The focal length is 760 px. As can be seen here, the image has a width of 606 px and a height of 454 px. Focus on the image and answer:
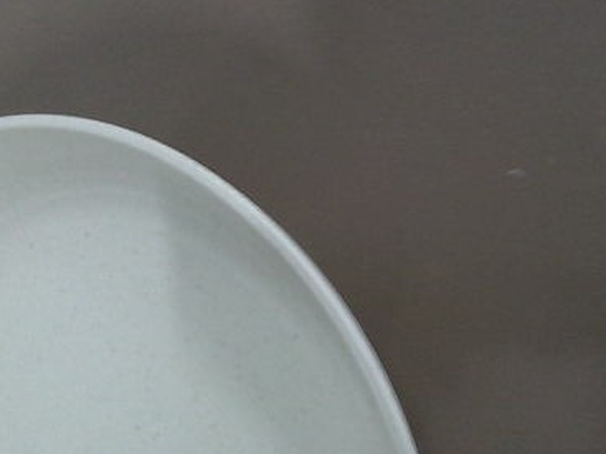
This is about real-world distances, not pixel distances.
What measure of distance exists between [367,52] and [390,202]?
0.04 metres

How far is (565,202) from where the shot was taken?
7.43 inches

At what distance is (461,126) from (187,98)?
3.16 inches

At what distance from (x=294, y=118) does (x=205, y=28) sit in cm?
3.7

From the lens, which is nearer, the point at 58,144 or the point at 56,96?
the point at 58,144

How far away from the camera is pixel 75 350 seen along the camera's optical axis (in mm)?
215

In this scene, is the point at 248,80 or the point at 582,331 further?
the point at 248,80

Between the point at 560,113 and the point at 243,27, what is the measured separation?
0.09 metres

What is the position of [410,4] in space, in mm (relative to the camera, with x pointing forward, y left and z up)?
(197, -28, 59)

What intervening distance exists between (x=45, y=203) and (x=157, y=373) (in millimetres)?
54

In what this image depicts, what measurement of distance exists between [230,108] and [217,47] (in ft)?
0.06

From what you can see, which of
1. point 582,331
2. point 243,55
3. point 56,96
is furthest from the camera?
point 56,96

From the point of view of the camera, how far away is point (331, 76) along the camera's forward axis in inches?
8.15

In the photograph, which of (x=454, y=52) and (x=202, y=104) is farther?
(x=202, y=104)

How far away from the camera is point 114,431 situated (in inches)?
8.36

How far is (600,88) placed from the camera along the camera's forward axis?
0.18 meters

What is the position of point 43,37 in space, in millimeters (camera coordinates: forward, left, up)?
(238, 79, 58)

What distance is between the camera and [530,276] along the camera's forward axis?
194 millimetres

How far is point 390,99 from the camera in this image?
202mm

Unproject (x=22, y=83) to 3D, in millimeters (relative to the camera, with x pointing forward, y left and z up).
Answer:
(243, 87, 45)

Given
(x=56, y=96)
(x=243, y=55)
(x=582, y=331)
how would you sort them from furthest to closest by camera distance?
(x=56, y=96), (x=243, y=55), (x=582, y=331)

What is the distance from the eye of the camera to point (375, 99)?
0.667ft

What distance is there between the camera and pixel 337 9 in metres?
0.20
